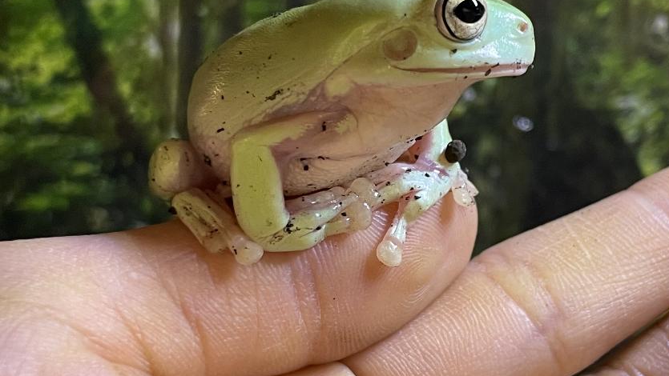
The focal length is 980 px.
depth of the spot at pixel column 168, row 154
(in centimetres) 13.2 centimetres
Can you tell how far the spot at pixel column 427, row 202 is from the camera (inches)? 5.4 inches
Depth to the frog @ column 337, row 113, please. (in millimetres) 124 millimetres
